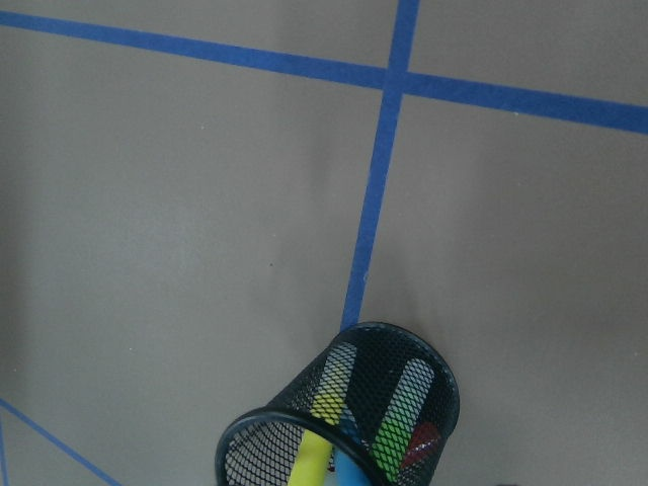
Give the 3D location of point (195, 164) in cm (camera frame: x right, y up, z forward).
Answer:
(-8.1, 4.8, 29.4)

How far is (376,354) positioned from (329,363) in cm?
2.4

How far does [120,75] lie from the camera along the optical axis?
306 millimetres

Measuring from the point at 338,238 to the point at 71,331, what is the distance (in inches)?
11.39

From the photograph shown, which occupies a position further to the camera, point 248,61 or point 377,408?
point 248,61

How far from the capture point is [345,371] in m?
0.222

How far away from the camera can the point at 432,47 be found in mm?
211

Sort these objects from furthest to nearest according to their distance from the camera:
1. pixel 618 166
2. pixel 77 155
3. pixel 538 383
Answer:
pixel 77 155 → pixel 538 383 → pixel 618 166

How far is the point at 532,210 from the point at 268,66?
0.503 ft

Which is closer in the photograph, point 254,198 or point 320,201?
point 320,201

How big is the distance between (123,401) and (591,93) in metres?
0.404

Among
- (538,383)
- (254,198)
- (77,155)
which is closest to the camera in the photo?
(538,383)

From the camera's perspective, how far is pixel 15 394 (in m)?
0.496

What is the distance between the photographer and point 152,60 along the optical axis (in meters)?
0.290

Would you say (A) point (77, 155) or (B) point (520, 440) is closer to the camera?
(B) point (520, 440)

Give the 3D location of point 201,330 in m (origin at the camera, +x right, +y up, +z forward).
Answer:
(-0.087, -0.063, 0.331)

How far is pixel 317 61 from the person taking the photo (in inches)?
9.38

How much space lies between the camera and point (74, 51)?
321mm

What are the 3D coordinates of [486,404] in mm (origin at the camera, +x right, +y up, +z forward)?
(84, -85, 242)

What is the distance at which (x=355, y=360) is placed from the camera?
0.752 feet

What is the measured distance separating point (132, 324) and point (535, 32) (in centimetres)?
33.2

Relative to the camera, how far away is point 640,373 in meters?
0.204

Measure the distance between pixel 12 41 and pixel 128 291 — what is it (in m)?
0.208
